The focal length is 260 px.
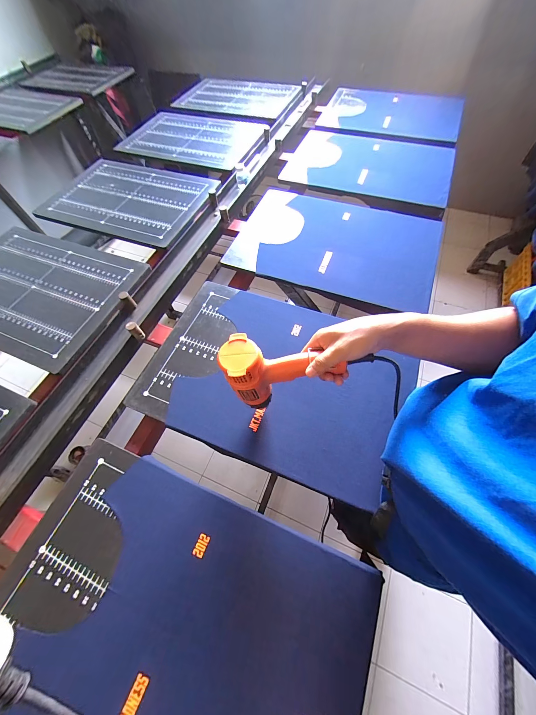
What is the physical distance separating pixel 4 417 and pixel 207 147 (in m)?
1.328

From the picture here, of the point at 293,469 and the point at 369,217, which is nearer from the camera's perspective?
the point at 293,469

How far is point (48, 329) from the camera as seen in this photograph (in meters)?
0.716

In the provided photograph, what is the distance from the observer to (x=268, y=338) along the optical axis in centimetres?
67.3

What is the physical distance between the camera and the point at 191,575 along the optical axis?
44.6cm

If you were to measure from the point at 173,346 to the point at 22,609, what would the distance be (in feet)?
1.734

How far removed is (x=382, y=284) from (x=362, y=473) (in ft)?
1.691

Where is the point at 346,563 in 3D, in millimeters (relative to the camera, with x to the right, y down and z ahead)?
(132, 347, 439)

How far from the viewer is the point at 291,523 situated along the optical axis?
48.23 inches

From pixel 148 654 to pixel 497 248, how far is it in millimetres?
2496

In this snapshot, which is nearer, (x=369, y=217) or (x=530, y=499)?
(x=530, y=499)

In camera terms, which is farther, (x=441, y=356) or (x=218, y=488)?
(x=218, y=488)

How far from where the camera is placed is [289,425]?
567mm

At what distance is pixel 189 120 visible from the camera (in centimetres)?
141.2

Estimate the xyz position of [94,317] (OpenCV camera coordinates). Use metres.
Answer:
(-0.484, -0.112, 0.727)

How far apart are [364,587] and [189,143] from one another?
5.572 feet

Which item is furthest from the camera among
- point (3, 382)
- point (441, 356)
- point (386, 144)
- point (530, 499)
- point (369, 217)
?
point (3, 382)

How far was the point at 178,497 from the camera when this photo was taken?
49.6 cm

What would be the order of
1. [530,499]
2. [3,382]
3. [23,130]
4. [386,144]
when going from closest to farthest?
[530,499], [386,144], [23,130], [3,382]

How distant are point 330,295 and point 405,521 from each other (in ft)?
1.810

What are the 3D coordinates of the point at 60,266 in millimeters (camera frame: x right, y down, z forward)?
(-674, -295, 846)

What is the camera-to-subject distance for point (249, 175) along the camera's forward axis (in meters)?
1.026

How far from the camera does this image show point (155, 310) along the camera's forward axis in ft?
2.501
